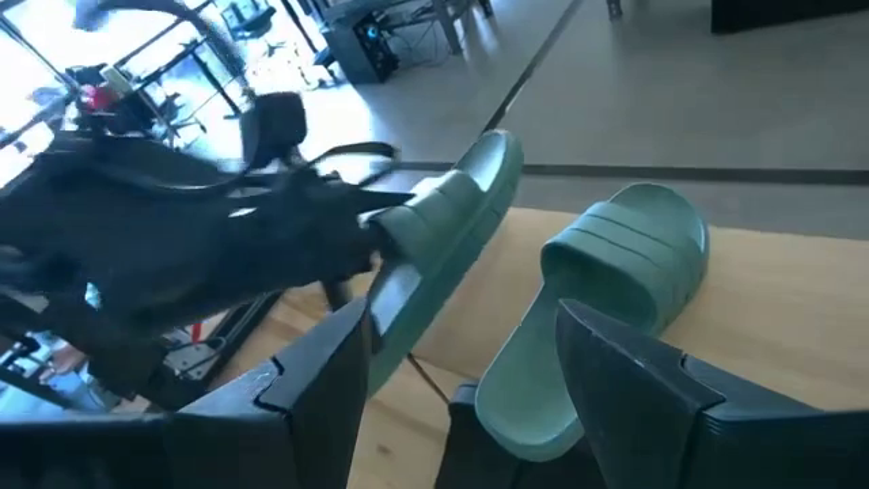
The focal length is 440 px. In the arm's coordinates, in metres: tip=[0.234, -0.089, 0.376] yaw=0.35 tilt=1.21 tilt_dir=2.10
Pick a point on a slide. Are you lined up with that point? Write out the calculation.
Slide: at (448, 223)
Spot straight below the gripper: below the image
Error right in the image ≈ -0.048 m
Error up in the image ≈ 0.169 m
Image right, in the arm's axes = (cos(yaw), sin(yaw)) = (cos(0.35), sin(0.35)) = (0.939, 0.343)
Image up, in the arm's axes = (-sin(yaw), cos(yaw)) = (-0.343, 0.939)
Move = error right × image right + error up × image up = -0.048 × (0.939, 0.343) + 0.169 × (-0.343, 0.939) = (-0.103, 0.142) m
New position = tip + move = (0.234, -0.089) + (-0.103, 0.142) = (0.131, 0.053) m
Length of the move = √((-0.103)² + 0.142²) = 0.175 m
Lined up (within 0.02 m)? 0.175 ≥ 0.02, so no
